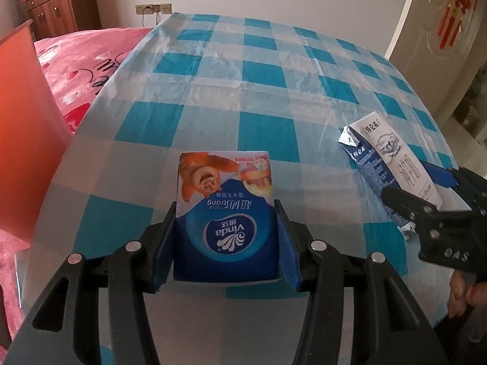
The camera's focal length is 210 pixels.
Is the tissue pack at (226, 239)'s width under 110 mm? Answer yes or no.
Yes.
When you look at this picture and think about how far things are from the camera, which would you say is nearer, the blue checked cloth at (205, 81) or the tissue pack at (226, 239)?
The tissue pack is the nearer one.
